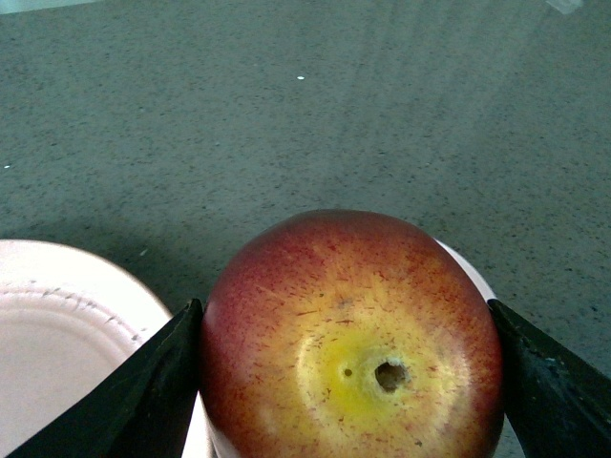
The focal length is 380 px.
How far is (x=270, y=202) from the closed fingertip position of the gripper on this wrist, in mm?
186

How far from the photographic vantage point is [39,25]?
348mm

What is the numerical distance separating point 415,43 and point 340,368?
42.4 centimetres

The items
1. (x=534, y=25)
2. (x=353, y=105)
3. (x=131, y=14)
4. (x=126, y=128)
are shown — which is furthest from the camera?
(x=534, y=25)

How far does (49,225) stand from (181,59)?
19.4 cm

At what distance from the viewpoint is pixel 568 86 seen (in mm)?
399

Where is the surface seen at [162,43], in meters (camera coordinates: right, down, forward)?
(-0.134, -0.181, 0.357)

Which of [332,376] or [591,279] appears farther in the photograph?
[591,279]

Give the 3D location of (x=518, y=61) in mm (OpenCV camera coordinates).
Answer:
(235, -190, 414)

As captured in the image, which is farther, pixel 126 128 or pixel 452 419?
pixel 126 128

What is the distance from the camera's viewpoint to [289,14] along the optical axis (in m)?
0.41

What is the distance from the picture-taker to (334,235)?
0.272 feet

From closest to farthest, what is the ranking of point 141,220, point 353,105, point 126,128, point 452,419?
point 452,419
point 141,220
point 126,128
point 353,105

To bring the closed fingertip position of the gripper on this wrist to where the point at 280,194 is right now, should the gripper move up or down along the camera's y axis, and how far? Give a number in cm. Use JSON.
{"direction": "up", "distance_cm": 5.2}

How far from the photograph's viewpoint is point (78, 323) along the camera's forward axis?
0.21m

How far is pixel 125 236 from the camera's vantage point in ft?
0.82

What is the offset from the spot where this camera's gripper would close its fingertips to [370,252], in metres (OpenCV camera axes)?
(0.005, -0.018, -0.022)

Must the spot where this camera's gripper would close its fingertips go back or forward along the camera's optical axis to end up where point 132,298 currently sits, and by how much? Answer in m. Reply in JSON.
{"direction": "forward", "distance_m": 0.105}

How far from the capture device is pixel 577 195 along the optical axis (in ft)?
1.04

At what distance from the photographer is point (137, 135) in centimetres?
29.6

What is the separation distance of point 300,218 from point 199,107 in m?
0.26

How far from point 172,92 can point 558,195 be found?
0.34 meters

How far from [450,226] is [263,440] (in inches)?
9.79

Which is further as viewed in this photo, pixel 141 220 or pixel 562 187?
pixel 562 187

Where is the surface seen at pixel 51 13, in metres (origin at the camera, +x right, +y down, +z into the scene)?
(-0.240, -0.209, 0.357)

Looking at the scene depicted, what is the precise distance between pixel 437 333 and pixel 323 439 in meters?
0.03

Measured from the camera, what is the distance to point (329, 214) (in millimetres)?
91
